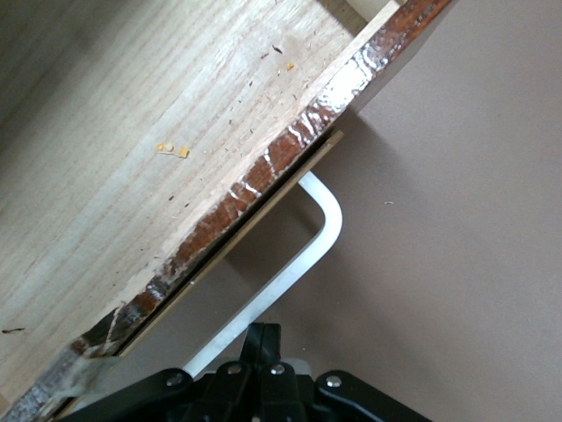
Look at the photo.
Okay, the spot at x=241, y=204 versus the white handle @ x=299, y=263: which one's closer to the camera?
The spot at x=241, y=204
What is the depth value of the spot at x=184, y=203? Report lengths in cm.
18.7 cm
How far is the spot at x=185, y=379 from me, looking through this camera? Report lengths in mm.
111 mm
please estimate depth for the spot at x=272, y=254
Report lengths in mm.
305 mm
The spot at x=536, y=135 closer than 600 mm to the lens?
Yes
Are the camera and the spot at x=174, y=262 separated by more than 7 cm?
Yes
